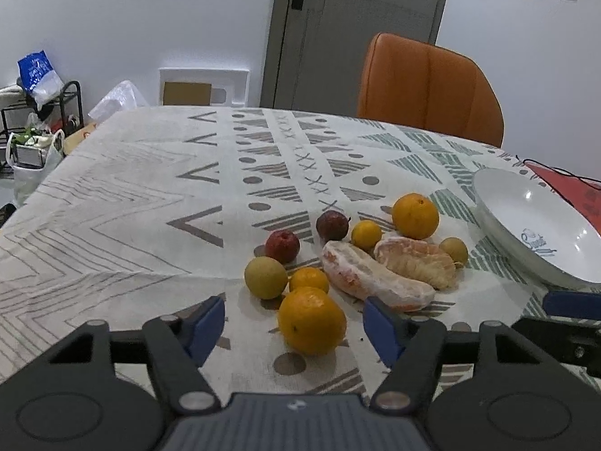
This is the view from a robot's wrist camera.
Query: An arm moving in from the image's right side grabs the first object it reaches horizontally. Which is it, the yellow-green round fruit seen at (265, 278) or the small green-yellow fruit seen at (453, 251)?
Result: the small green-yellow fruit
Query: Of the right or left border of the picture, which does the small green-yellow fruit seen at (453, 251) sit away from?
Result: left
